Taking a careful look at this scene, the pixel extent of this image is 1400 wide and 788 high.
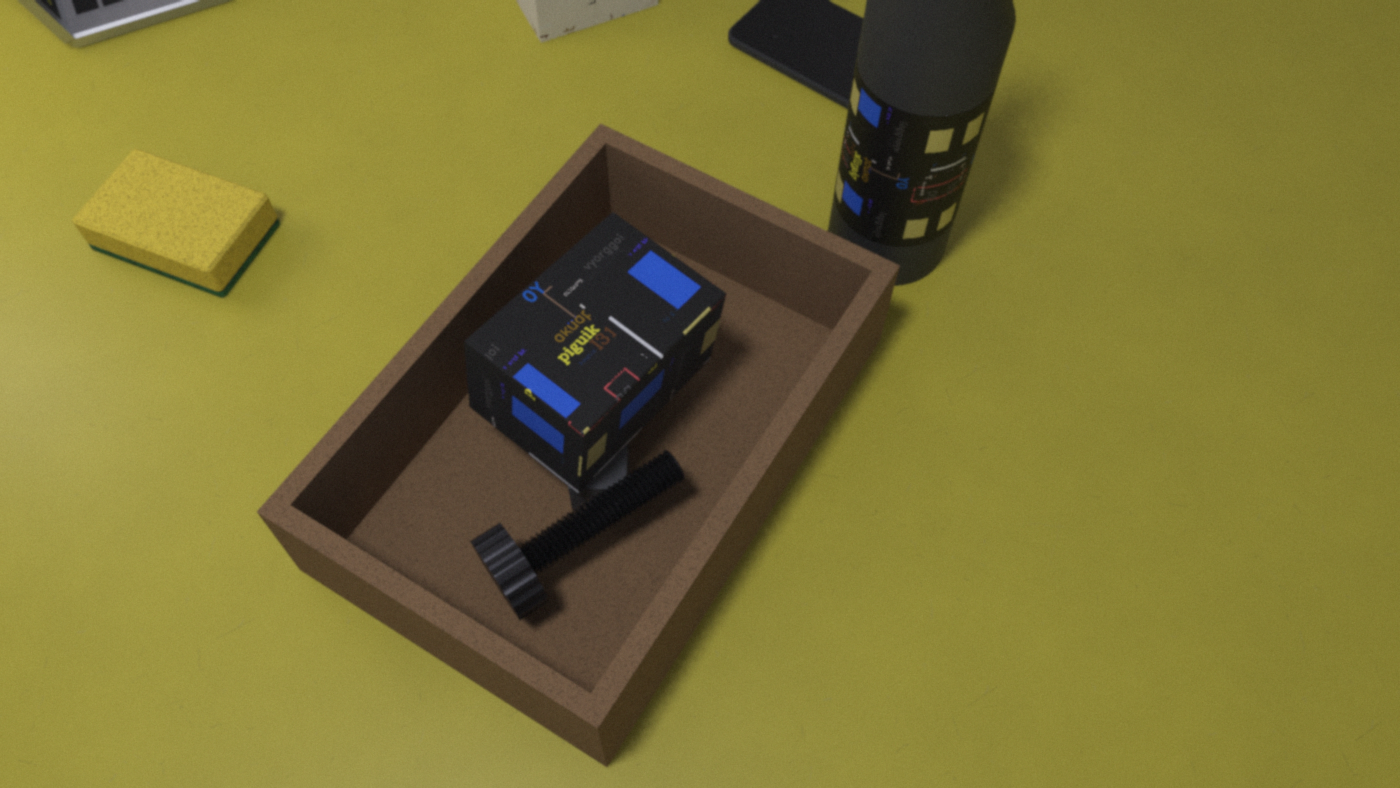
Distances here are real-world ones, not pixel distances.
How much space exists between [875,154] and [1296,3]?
444mm

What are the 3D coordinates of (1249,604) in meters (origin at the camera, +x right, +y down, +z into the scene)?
(0.296, 0.114, 0.633)

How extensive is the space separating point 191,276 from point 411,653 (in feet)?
0.921

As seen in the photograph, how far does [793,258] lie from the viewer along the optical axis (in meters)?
0.682

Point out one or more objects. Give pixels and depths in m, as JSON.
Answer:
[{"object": "bolt", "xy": [568, 533], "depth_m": 0.603}]

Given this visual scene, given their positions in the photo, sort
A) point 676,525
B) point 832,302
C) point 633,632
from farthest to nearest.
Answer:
point 832,302
point 676,525
point 633,632

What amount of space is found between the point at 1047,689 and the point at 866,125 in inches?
12.34

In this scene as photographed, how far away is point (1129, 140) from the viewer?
2.632 ft

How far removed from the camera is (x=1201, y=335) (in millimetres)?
722

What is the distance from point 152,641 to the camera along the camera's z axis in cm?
61.5

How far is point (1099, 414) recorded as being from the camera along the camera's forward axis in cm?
69.2

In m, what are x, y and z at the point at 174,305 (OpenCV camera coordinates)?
(-0.324, -0.055, 0.723)

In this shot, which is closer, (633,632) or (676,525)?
(633,632)

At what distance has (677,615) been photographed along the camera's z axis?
22.09 inches

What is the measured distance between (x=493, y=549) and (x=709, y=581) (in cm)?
10.9

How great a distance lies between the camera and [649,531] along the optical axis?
0.647 metres

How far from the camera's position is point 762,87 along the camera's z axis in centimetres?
82.3

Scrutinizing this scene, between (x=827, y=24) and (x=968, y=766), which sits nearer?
(x=968, y=766)
